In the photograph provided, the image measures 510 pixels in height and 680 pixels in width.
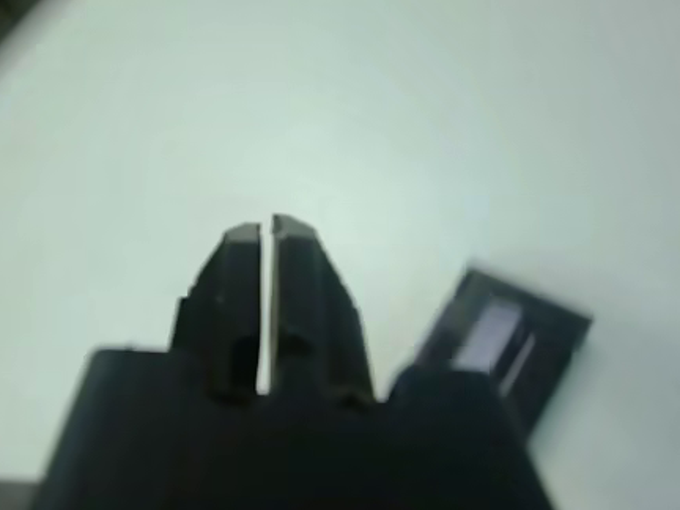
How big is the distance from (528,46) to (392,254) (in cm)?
14.9

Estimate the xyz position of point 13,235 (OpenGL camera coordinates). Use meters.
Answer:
(-0.234, 0.015, -0.302)

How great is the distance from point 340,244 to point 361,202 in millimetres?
28

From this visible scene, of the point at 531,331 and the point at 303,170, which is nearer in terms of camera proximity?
the point at 531,331

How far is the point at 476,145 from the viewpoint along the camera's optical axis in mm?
281

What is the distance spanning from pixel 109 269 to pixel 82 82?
0.547 feet

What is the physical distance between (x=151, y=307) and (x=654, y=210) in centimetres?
26.9

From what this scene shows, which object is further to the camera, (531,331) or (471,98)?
(471,98)

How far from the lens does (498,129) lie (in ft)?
0.925

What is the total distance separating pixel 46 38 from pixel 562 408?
0.455 meters

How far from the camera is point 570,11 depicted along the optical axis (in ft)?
0.990

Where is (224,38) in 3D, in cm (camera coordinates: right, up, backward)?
(-8.4, 15.9, -33.7)

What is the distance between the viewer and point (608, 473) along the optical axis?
0.214 m

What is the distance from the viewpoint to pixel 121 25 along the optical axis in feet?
1.177

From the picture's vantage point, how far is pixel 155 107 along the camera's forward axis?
32.4cm

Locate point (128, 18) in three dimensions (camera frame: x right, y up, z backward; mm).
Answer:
(-170, 193, -361)

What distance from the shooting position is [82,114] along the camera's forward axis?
1.089 feet

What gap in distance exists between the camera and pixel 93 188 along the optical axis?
307mm

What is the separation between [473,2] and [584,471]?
27.3cm

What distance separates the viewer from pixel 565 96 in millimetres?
282
